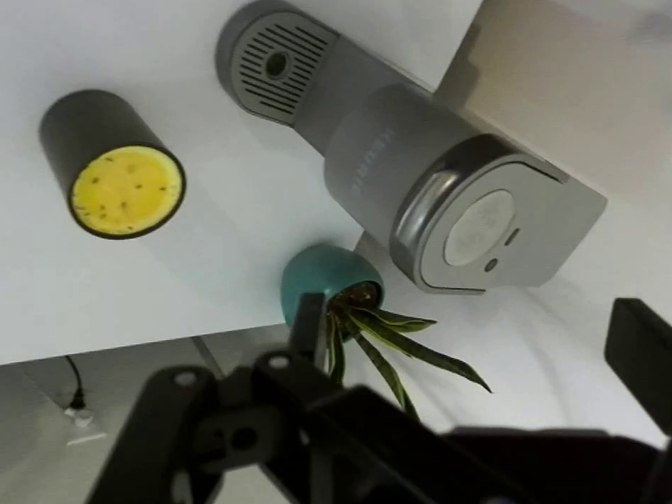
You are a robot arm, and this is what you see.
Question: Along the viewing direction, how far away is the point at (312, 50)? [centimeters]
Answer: 54.9 cm.

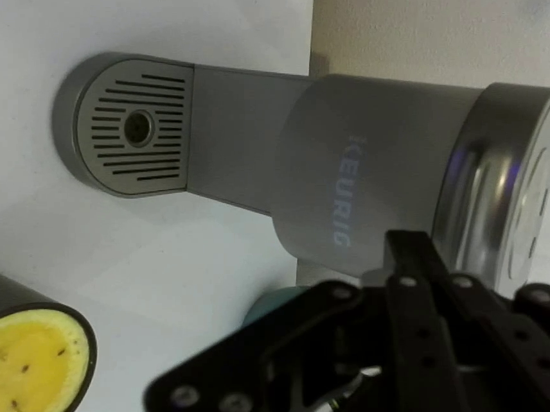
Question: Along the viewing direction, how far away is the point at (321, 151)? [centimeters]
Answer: 24.2 cm.

